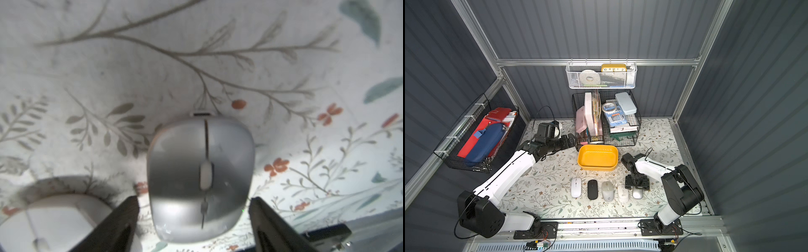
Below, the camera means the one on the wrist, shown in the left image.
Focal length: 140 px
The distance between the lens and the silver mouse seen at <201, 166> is 7.6 cm.
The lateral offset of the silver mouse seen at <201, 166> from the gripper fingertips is 0.2 cm to the right.
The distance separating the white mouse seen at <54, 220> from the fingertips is 8.3 cm.
